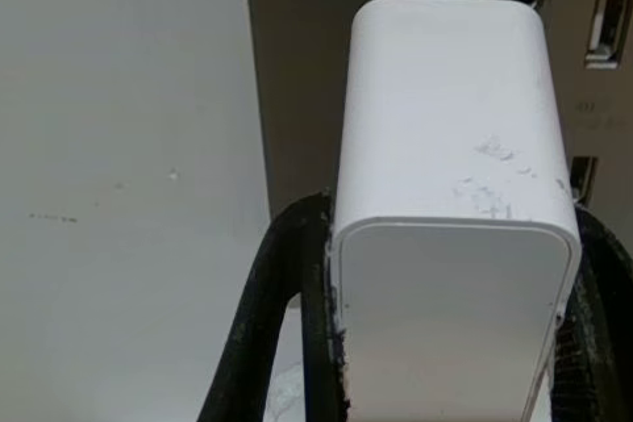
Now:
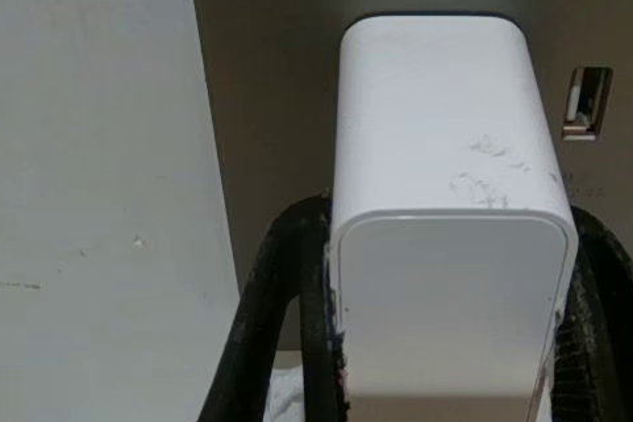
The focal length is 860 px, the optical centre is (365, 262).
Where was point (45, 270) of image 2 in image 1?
[82, 203]
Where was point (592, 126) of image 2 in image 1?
[614, 55]
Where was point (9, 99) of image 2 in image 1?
[56, 27]
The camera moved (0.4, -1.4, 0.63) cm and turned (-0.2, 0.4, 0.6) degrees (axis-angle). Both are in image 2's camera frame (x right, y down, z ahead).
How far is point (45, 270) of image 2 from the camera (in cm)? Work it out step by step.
In image 1: (82, 203)
Lens distortion: small
Corrected for the turn = (82, 203) rotated by (0.2, -0.4, -0.6) degrees = (75, 203)
Shift in y = 203 − 270 = -67 px
Pixels from centre = 203 − 262 = -59 px
Depth = (focal length × move down − pixels from centre × move ahead) / shift = (860 × (-1.4) − (-59) × 0.63) / (-67) = (-1204 − (-37.17)) / (-67) = -1166.83 / (-67) = 17.4 cm
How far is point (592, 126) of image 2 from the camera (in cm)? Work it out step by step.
In image 1: (614, 55)
Lens distortion: small
Corrected for the turn = (614, 55) rotated by (0.2, -0.4, -0.6) degrees = (606, 50)
Shift in y = 50 − 126 = -76 px
Pixels from centre = 50 − 262 = -212 px
Depth = (focal length × move down − pixels from centre × move ahead) / shift = (860 × (-1.4) − (-212) × 0.63) / (-76) = (-1204 − (-133.56)) / (-76) = -1070.44 / (-76) = 14.1 cm
